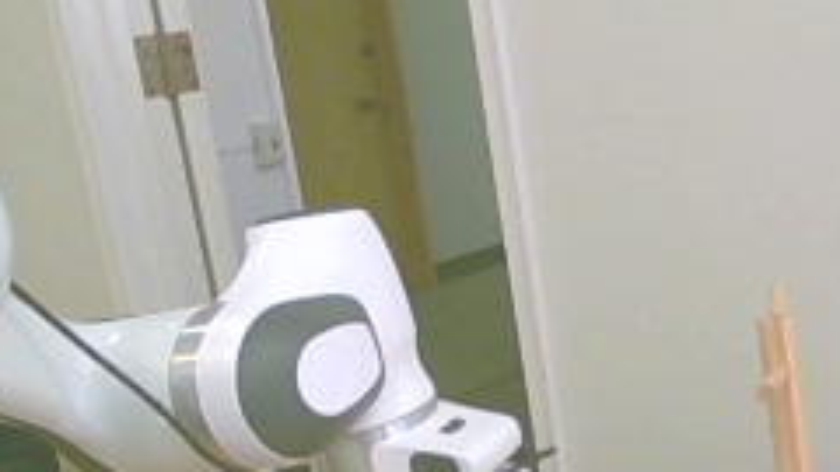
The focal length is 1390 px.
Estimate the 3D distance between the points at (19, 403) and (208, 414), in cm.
9.7
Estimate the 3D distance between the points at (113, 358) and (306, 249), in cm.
12.0
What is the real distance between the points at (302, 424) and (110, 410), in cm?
11.4
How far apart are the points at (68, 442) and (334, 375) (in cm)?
15.6
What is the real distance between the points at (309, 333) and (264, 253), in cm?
7.3
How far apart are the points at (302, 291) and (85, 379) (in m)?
0.127
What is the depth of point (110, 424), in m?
0.757
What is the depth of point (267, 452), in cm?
73.0
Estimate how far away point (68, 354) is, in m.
0.751
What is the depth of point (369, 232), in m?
0.813
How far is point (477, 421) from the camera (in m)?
0.846
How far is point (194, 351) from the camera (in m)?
0.729
